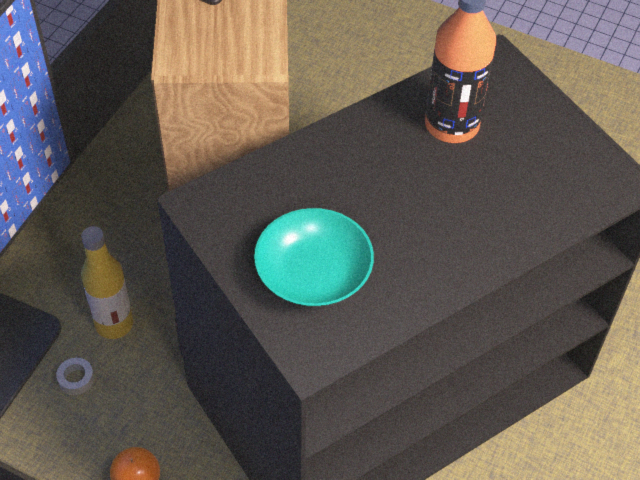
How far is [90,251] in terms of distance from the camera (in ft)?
5.246

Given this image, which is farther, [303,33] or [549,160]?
[303,33]

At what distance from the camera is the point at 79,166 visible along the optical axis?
1.962 m

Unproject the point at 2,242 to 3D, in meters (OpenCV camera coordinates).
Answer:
(-0.463, 0.004, 1.660)

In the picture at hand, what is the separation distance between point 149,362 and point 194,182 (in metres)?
0.466

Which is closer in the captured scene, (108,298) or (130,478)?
(130,478)

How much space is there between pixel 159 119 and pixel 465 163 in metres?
0.387

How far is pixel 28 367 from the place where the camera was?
1.717 metres

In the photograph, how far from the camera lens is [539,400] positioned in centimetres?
170.2

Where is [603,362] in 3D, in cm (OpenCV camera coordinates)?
(43.5, 18.8, 174.9)

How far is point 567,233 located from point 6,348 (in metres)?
0.885

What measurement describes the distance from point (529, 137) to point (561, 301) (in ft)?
0.702

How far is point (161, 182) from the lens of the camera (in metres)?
1.944

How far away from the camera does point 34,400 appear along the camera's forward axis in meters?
1.696

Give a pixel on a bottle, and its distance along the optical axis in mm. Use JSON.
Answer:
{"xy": [105, 287], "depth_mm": 1648}

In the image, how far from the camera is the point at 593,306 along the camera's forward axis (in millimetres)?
1619

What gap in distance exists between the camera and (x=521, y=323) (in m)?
1.429

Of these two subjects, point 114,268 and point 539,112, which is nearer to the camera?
point 539,112
